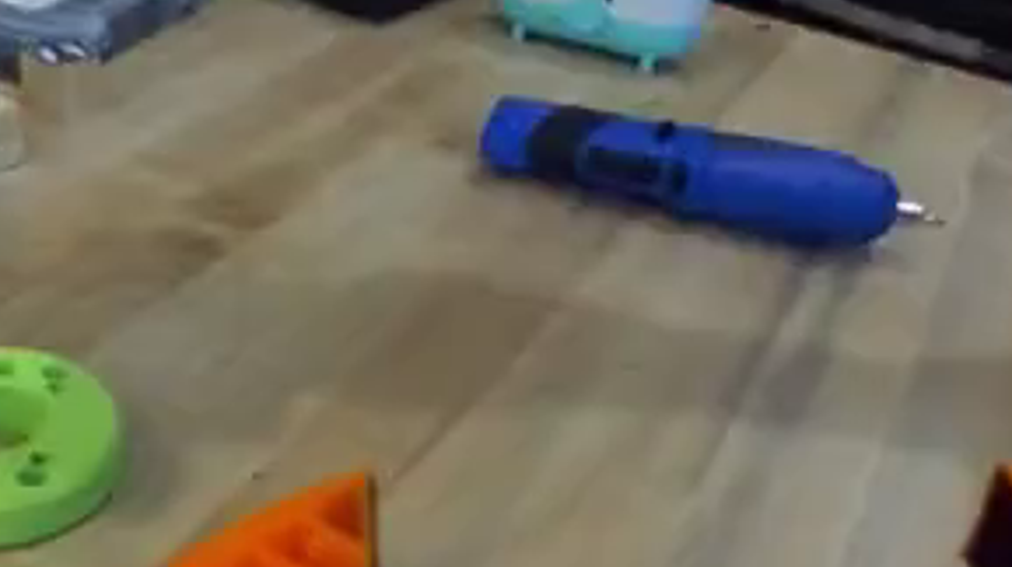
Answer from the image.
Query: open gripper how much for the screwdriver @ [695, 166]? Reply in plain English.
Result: Roughly 5 cm.
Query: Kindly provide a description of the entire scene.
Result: A blue and black electric screwdriver lies on a light brown wooden surface. A green ring-shaped object with small holes is partly visible at the left, and a teal and white object stands at the top. Orange parts, apparently belonging to the gripper, appear along the lower edge, and dark items are visible in the background.
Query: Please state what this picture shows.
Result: The picture shows a blue electric screwdriver lying on a wooden surface, with a green ring-shaped object and orange gripper parts near the edges.
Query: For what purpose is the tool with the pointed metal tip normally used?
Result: Driving screws.
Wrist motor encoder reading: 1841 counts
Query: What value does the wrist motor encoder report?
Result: 1841 counts.
